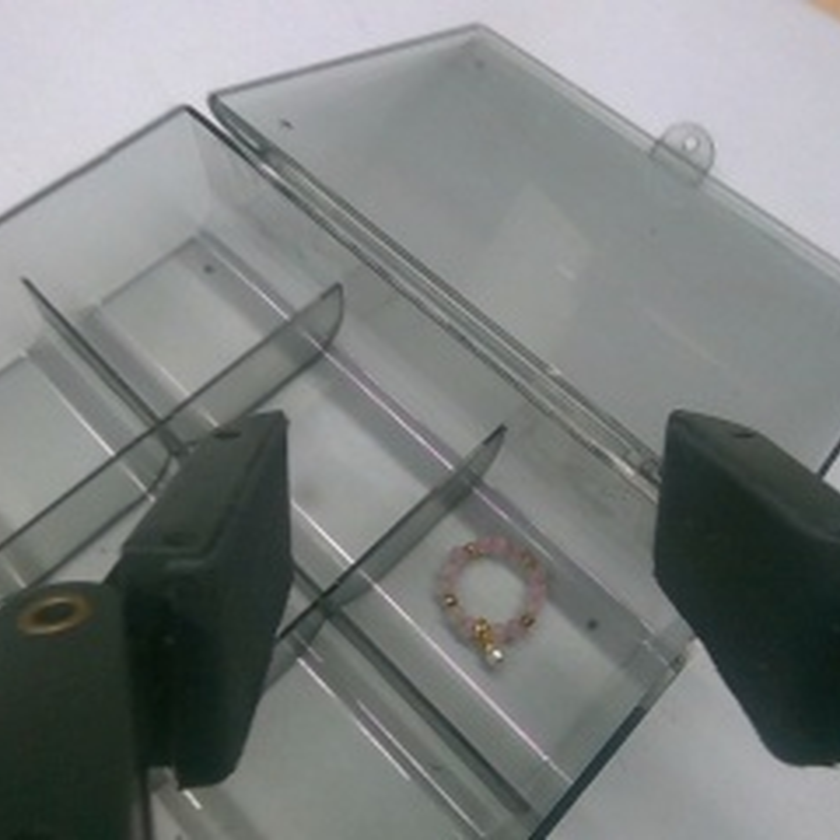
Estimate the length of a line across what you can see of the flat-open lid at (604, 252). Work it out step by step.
Real span ≈ 20.5 cm
Endpoints: (363, 57), (839, 442)
Apparent span = √((839 - 363)² + (442 - 57)²) = 612 px
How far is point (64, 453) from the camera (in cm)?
20.5
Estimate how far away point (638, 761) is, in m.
0.176
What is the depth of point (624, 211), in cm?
24.5
